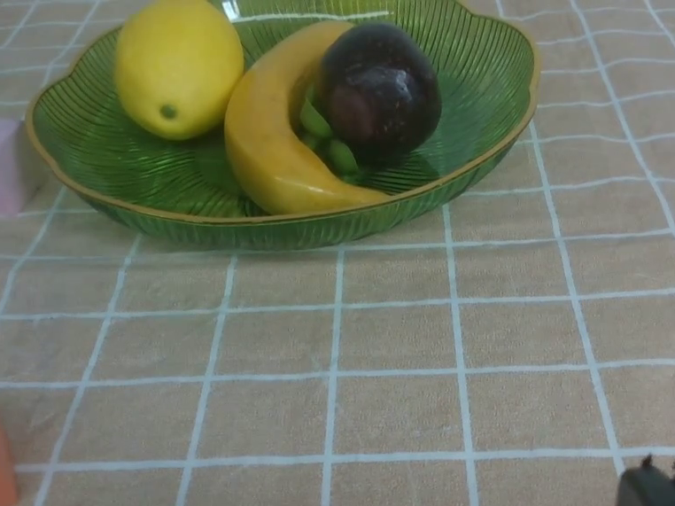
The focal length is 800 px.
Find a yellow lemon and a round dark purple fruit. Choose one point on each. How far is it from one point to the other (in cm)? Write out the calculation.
Yellow lemon: pixel (178, 66), depth ≈ 38.4 cm
Round dark purple fruit: pixel (382, 89), depth ≈ 35.0 cm
Difference across the image ≈ 9.8 cm
Depth difference = 38.4 - 35.0 = 3.4 cm
Total distance = √(difference across the image² + depth difference²) = √(9.8² + 3.4²) = 10.4 cm
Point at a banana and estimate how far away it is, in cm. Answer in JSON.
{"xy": [267, 143], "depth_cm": 35.5}
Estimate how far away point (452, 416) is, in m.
0.28
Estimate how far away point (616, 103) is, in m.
0.42
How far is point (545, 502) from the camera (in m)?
0.25
